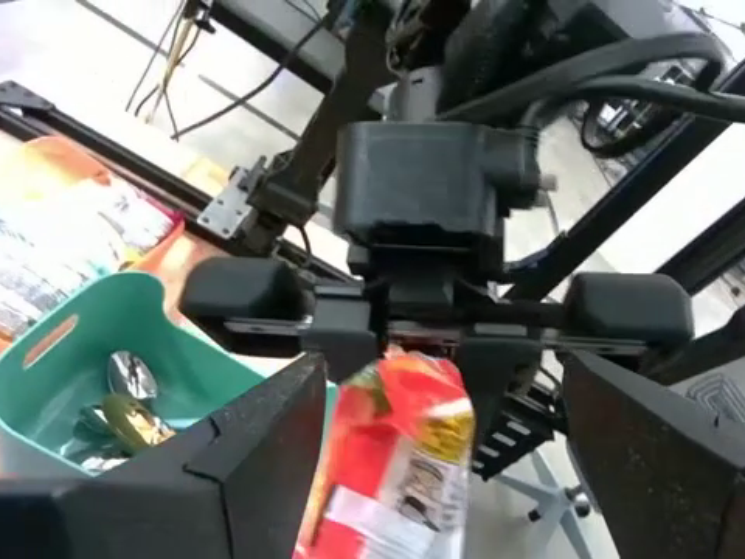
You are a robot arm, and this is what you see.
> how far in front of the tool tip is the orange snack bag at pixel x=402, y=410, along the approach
0.9 cm.
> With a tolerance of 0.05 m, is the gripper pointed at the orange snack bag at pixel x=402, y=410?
Yes.
